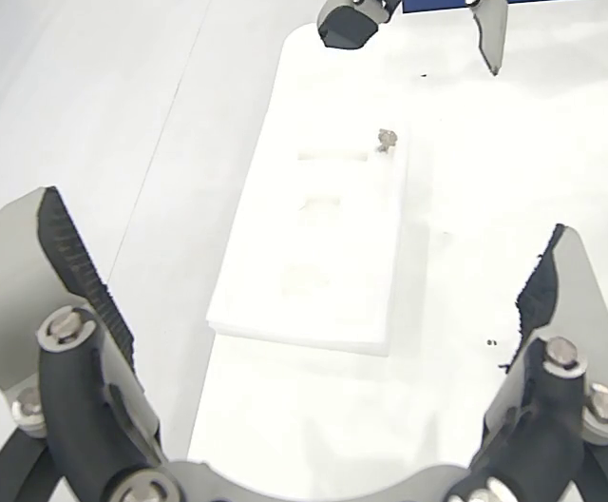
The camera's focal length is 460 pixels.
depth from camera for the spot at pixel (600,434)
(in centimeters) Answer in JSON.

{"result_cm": 7.7}

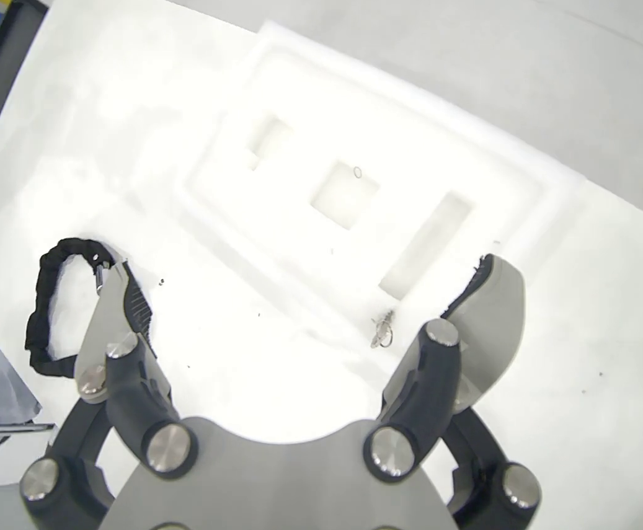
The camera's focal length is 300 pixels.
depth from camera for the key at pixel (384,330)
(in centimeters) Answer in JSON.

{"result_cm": 25.5}

